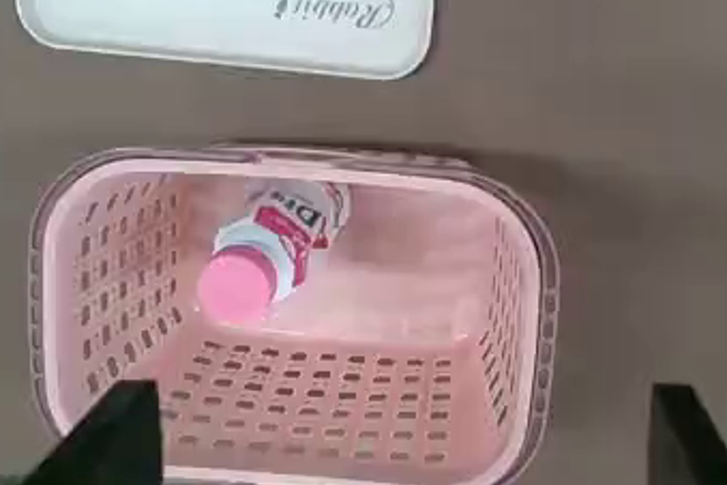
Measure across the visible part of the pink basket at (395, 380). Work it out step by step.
Physical span ≈ 29.8 cm
Edges: (31, 296), (553, 339)
Span in pixels = √((553 - 31)² + (339 - 296)²) = 524 px
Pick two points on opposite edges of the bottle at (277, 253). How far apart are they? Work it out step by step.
Physical span ≈ 5.1 cm
Edges: (240, 220), (306, 278)
Span in pixels = √((306 - 240)² + (278 - 220)²) = 88 px
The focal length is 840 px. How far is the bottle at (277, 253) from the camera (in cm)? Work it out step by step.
Distance = focal length × physical span / span in pixels = 840 × 5.1 / 88 = 48.7 cm
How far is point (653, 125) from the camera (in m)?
0.62
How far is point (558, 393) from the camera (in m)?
0.66
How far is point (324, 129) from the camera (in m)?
0.63
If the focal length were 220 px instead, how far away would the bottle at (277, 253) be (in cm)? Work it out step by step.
Distance = focal length × physical span / span in pixels = 220 × 5.1 / 88 = 12.8 cm
